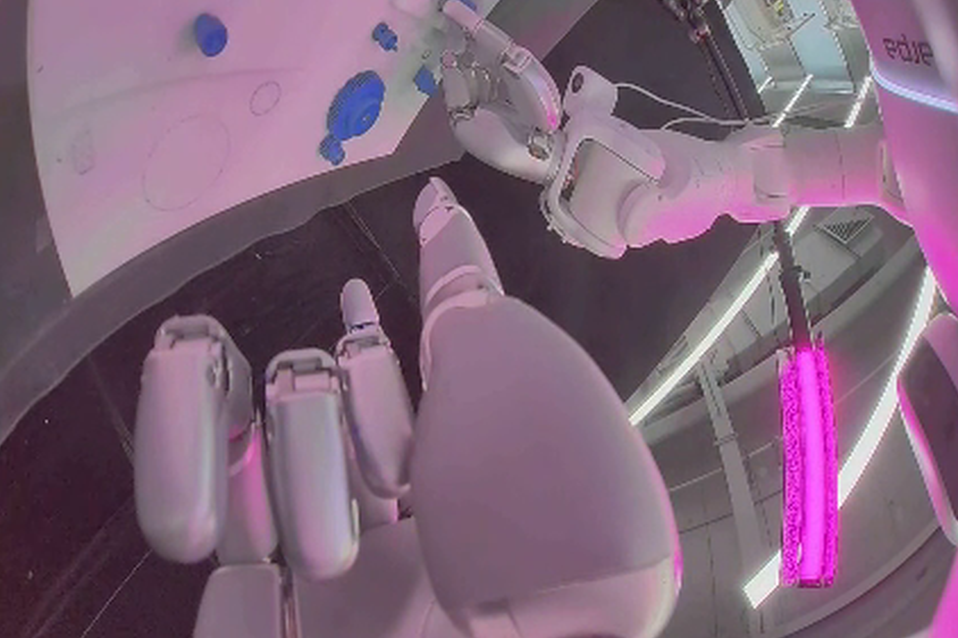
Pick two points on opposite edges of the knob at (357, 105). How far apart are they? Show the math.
Real size ≈ 6.0 cm
Edges: (333, 136), (380, 78)
Size in the image = √((380 − 333)² + (136 − 78)²) = 75 px
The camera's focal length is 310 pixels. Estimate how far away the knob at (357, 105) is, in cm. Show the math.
Distance = focal length × real size ÷ size in the image = 310 × 6.0 ÷ 75 = 24.8 cm
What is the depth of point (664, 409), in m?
2.74
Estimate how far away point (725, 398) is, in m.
2.03
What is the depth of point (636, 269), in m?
1.09
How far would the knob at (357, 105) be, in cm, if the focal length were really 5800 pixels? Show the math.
Distance = focal length × real size ÷ size in the image = 5800 × 6.0 ÷ 75 = 464.0 cm
